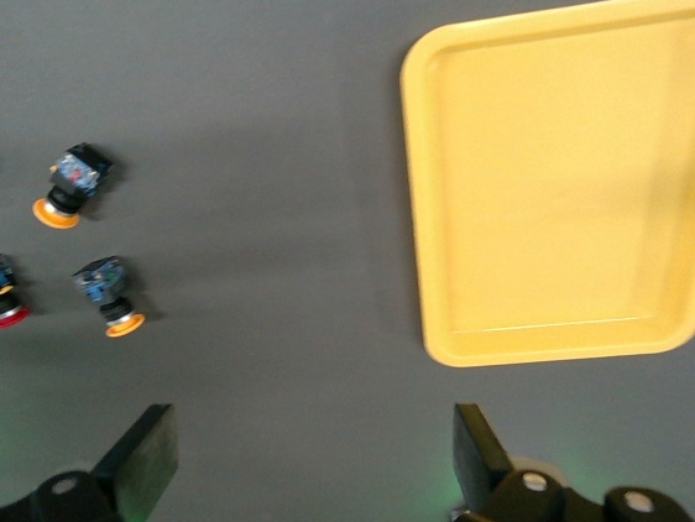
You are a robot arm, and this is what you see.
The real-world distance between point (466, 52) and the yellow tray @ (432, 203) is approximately 125mm.
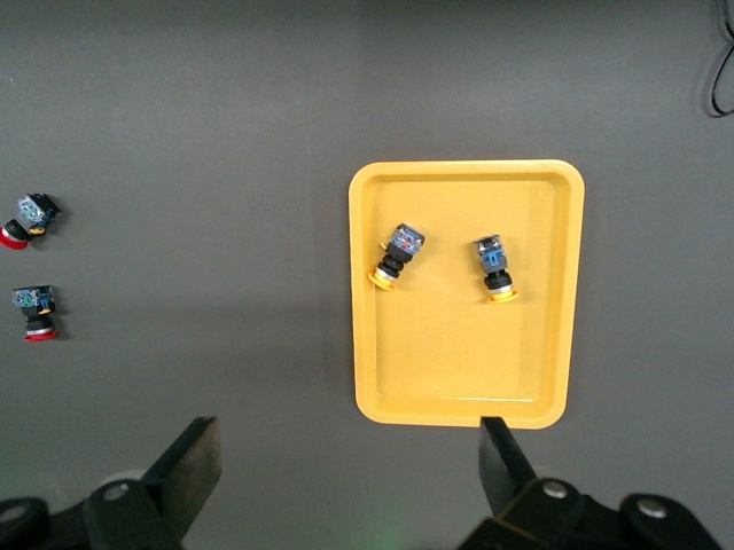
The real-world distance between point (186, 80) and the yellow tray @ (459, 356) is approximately 491mm.
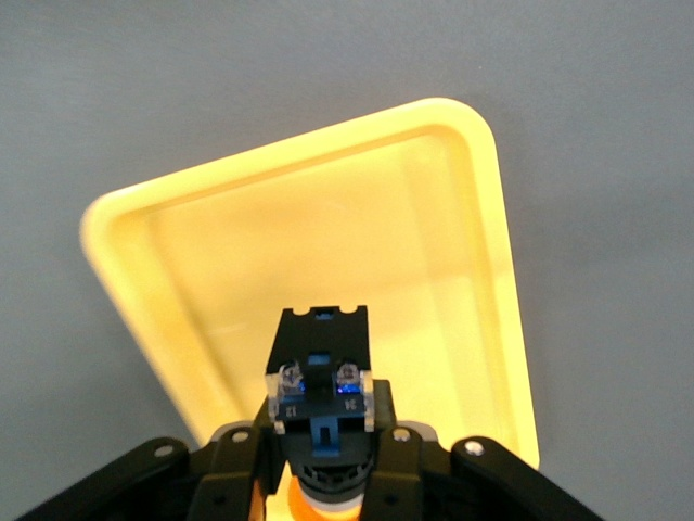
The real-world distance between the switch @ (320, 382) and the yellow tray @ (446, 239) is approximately 198mm.
